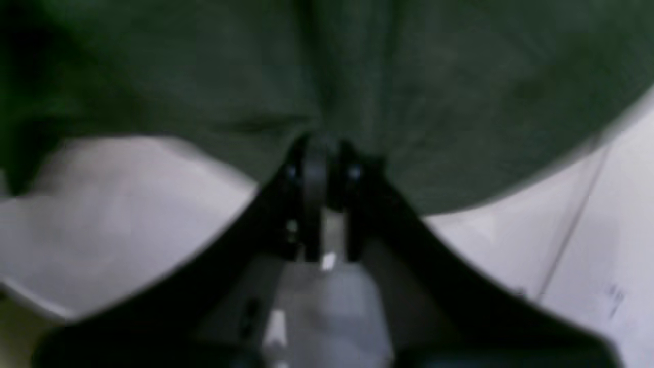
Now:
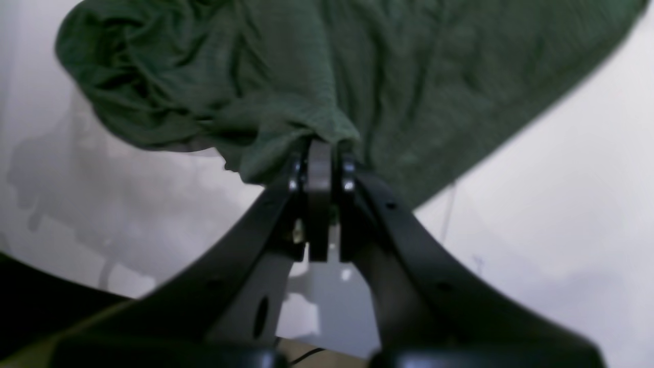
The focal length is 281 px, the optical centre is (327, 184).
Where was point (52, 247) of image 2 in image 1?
out of view
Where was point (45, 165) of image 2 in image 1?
out of view
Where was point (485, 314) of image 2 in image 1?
on the gripper
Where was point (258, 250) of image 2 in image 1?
on the gripper
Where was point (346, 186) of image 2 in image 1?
on the gripper
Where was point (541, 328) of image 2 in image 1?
on the gripper
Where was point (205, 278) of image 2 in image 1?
on the gripper
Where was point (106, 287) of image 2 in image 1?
out of view
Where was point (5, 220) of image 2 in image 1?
out of view
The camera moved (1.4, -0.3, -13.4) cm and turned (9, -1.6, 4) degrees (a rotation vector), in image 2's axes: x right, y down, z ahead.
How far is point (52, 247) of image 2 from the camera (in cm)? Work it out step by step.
Match in image 1: out of view, so can't triangulate
Estimated depth: about 32.9 cm
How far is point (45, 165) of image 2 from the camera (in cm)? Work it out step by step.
Match in image 1: out of view, so can't triangulate
Estimated depth: about 32.0 cm
